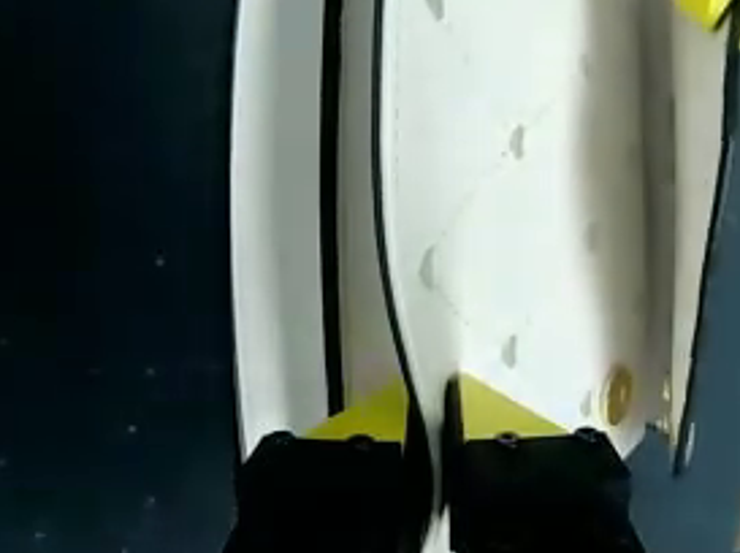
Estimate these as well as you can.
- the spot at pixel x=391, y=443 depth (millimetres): 88
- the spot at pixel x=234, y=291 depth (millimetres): 133
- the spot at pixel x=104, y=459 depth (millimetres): 118
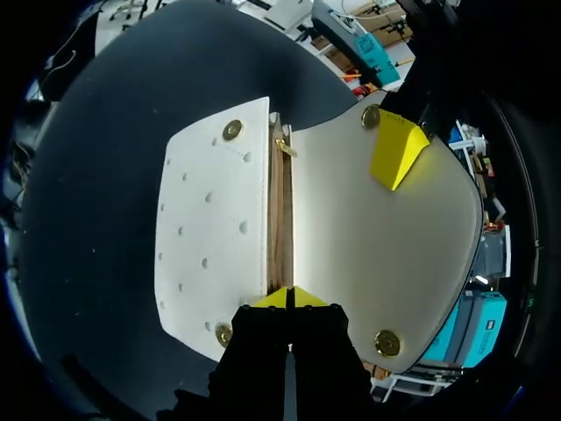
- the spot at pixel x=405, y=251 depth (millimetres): 84
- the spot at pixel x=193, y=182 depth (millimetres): 141
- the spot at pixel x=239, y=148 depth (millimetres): 125
